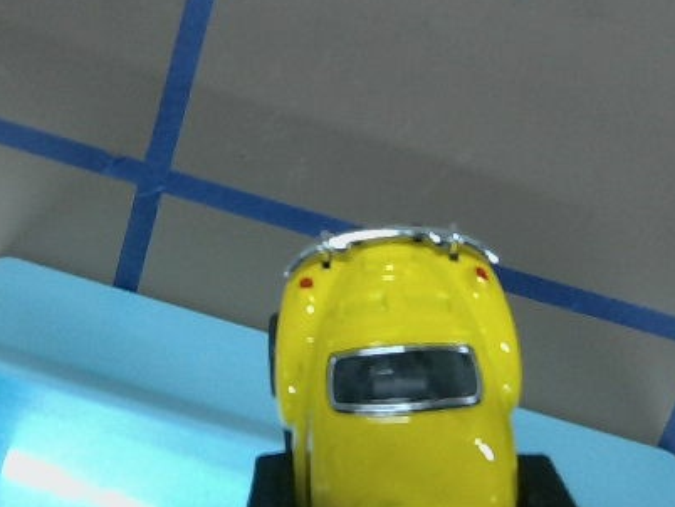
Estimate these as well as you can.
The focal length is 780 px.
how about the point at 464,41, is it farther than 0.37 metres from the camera No.
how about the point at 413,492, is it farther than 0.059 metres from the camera Yes.
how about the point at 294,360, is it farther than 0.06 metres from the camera Yes.
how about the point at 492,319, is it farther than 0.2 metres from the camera No.
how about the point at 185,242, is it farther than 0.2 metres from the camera Yes.
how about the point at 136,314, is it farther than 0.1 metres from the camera Yes.
